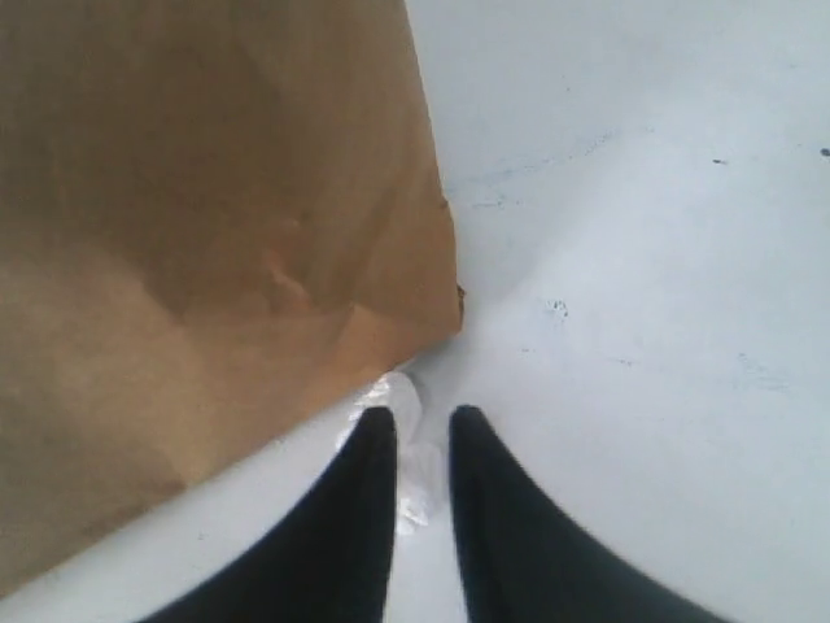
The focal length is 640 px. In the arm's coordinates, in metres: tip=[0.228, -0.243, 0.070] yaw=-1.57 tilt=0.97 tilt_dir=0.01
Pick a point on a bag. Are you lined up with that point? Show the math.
Bag: pixel (228, 247)
Spot straight below the gripper: (419, 535)
Error right in the picture ≈ -0.035 m
Error up in the picture ≈ 0.029 m
Picture right, in the arm's axes = (cos(yaw), sin(yaw)) = (cos(-1.57), sin(-1.57)) = (0.001, -1.000)
Picture up, in the arm's axes = (-sin(yaw), cos(yaw)) = (1.000, 0.001)
Move = error right * picture right + error up * picture up = -0.035 * (0.001, -1.000) + 0.029 * (1.000, 0.001) = (0.029, 0.035) m
Target = tip + move = (0.228, -0.243) + (0.029, 0.035) = (0.257, -0.208) m
Length of the move = sqrt(0.029^2 + 0.035^2) = 0.045 m
Lined up (within 0.02 m)? 0.045 >= 0.02, so no
